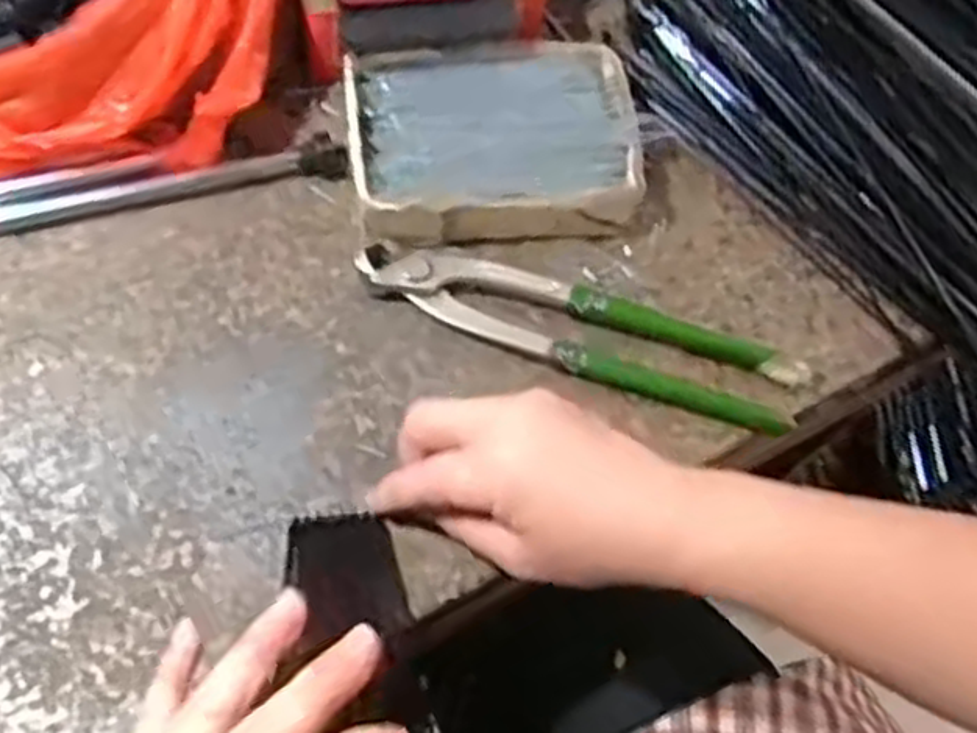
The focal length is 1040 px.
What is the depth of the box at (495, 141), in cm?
47.6
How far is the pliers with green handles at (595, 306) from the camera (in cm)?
45.4
